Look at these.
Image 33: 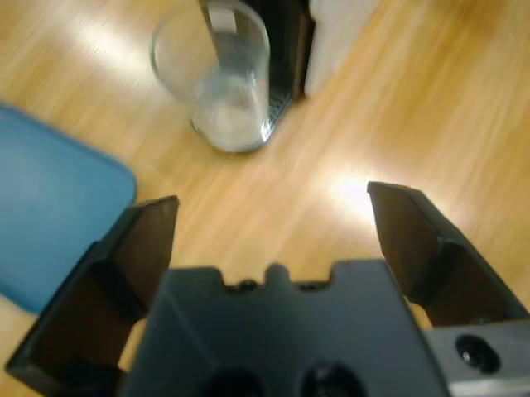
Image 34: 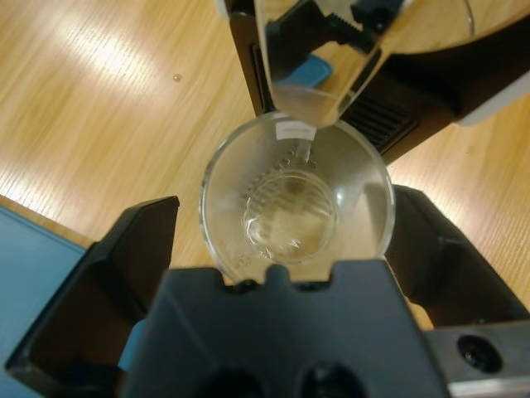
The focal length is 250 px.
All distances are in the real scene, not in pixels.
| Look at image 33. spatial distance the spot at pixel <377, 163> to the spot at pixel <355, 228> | 70 millimetres |
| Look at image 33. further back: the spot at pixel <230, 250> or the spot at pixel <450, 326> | the spot at pixel <230, 250> |
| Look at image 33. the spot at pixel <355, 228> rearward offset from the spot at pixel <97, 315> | 169 millimetres |
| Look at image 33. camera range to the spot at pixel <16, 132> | 256 millimetres |
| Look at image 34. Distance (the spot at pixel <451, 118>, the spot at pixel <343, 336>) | 80 millimetres |
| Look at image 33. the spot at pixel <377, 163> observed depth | 248 millimetres |
